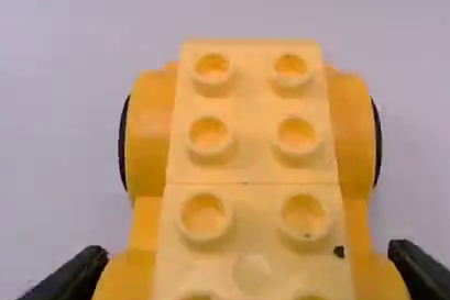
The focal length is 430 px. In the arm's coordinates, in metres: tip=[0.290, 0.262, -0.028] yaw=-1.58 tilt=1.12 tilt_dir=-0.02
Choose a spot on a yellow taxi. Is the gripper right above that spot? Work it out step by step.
Yellow taxi: at (252, 170)
Going straight down, the gripper lands at: (249, 267)
Offset right in the picture ≈ 0.000 m
Offset up in the picture ≈ 0.008 m
Picture right, in the arm's axes = (cos(yaw), sin(yaw)) = (cos(-1.58), sin(-1.58)) = (-0.009, -1.000)
Picture up, in the arm's axes = (-sin(yaw), cos(yaw)) = (1.000, -0.009)
Move = offset right × picture right + offset up × picture up = 0.000 × (-0.009, -1.000) + 0.008 × (1.000, -0.009) = (0.008, 0.000) m
New position = tip + move = (0.290, 0.262) + (0.008, 0.000) = (0.298, 0.262) m
Distance to move = √(0.008² + 0.000²) = 0.008 m
Lined up (within 0.02 m)? 0.008 < 0.02, so yes
